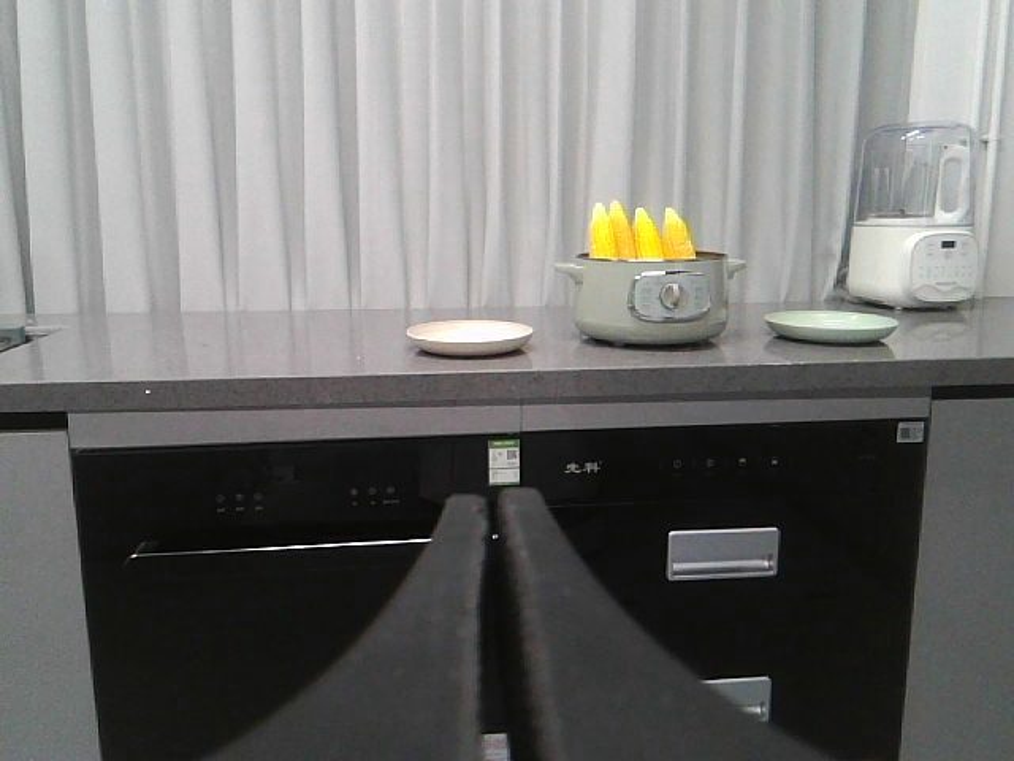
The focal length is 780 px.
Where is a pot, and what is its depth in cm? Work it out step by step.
Position in the image: (631, 300)
Endpoints: (650, 261), (651, 343)
Size in the image = sqrt((651 - 650)^2 + (343 - 261)^2) = 82 px
Physical size: about 12.1 cm
Depth = focal length * physical size / size in the image = 780 * 12.1 / 82 = 115.1 cm
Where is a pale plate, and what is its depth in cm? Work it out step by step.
Position in the image: (495, 341)
Endpoints: (409, 338), (528, 338)
Size in the image = 528 - 409 = 119 px
Physical size: about 17.4 cm
Depth = focal length * physical size / size in the image = 780 * 17.4 / 119 = 114.1 cm
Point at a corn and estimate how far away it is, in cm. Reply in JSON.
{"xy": [645, 233], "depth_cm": 131.7}
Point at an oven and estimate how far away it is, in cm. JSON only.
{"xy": [754, 543], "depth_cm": 105.9}
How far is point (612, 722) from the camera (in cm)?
6.3
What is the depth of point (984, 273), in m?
1.605
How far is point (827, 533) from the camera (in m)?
1.090
